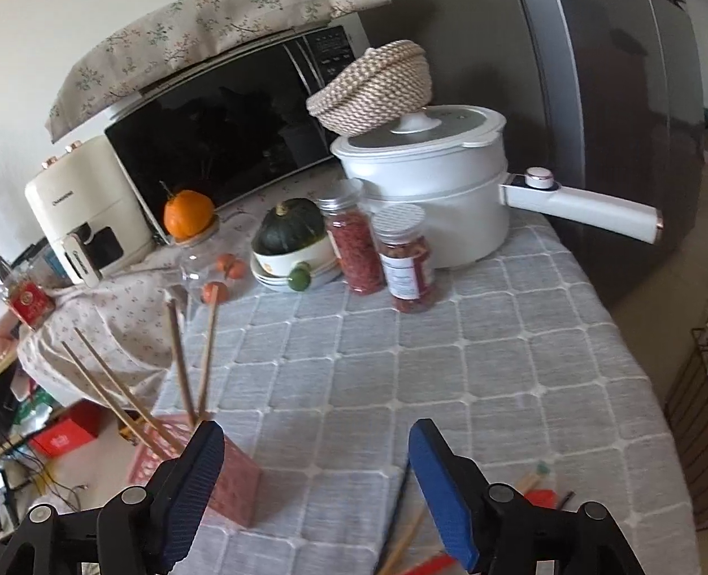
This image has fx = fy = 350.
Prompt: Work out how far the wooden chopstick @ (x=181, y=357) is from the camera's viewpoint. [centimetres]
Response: 19.6 cm

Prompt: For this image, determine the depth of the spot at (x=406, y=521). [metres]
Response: 0.229 m

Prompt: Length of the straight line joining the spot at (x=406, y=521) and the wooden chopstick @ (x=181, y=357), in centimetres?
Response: 21.2 cm

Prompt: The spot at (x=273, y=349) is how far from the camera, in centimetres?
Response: 42.9 cm

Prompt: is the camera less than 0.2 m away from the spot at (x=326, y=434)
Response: no

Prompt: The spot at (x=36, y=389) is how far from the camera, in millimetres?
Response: 602 mm

